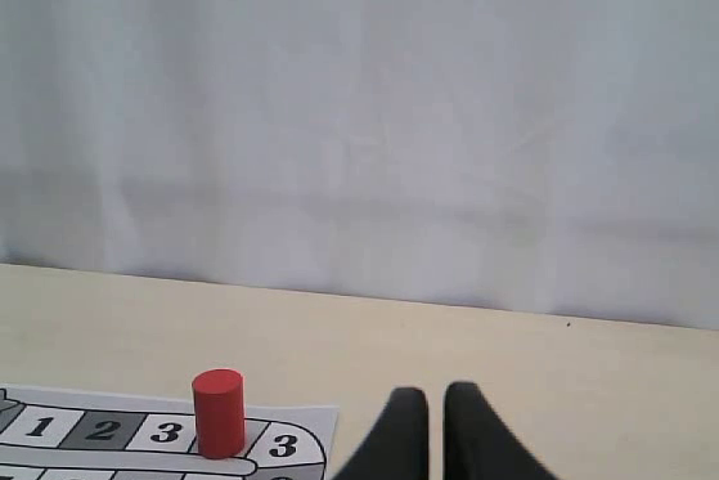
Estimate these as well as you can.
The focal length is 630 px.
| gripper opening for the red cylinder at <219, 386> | 32 mm |
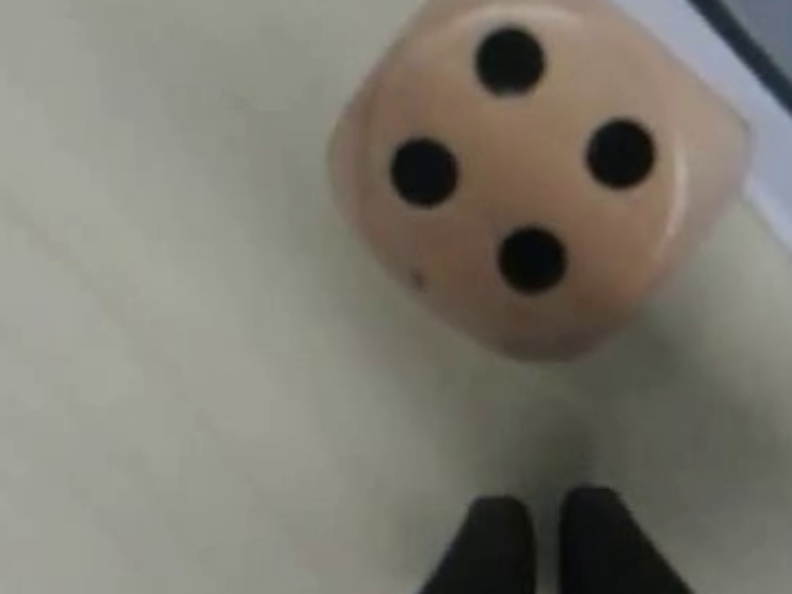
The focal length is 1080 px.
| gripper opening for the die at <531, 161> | 30 mm |
